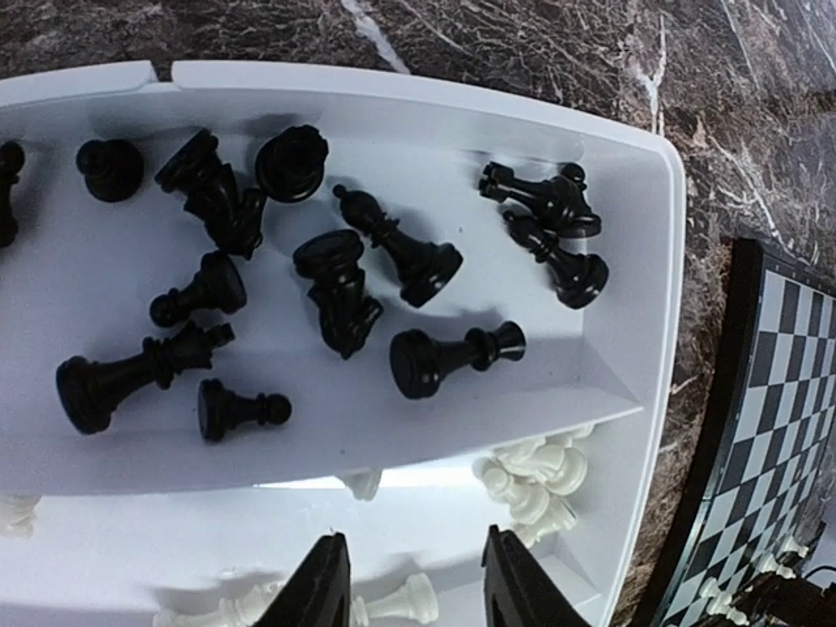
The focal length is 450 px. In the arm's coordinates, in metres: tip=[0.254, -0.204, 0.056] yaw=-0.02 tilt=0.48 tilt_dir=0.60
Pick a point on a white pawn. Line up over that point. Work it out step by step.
White pawn: pixel (413, 601)
Going straight down, the gripper lands at: (371, 486)
Offset right in the picture ≈ 0.011 m
Offset up in the picture ≈ -0.048 m
Picture right, in the arm's axes = (cos(yaw), sin(yaw)) = (cos(-0.02), sin(-0.02)) = (1.000, -0.020)
Picture up, in the arm's axes = (-sin(yaw), cos(yaw)) = (0.020, 1.000)
Move = offset right · picture right + offset up · picture up = 0.011 · (1.000, -0.020) + (-0.048) · (0.020, 1.000) = (0.010, -0.048) m
Goal = tip + move = (0.254, -0.204) + (0.010, -0.048) = (0.264, -0.252) m
Distance to move = √(0.010² + (-0.048)²) = 0.049 m
Lined up before the move (within 0.02 m)? 0.049 ≥ 0.02, so no
